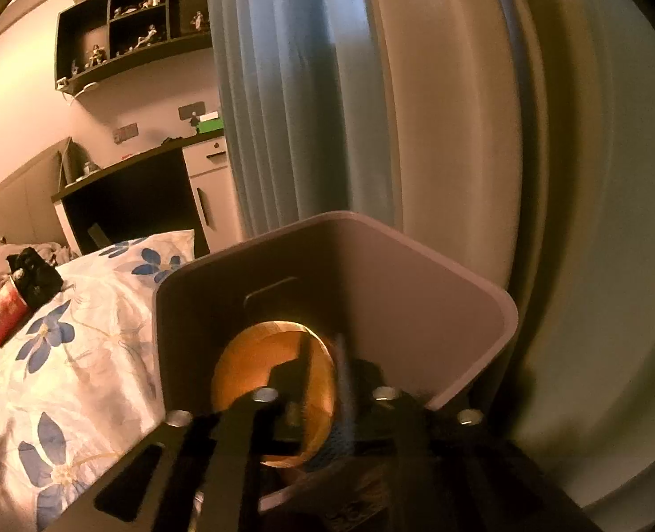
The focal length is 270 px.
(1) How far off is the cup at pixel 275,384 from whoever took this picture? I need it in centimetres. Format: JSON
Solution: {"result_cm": 9}
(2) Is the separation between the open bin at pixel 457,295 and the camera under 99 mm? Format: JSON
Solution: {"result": false}
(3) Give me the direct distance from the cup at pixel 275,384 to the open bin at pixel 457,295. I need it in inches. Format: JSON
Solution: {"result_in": 7}
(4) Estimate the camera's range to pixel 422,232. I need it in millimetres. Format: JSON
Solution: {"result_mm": 334}
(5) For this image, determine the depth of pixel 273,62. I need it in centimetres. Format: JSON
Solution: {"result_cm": 48}
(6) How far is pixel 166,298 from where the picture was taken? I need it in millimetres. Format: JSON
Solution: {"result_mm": 228}
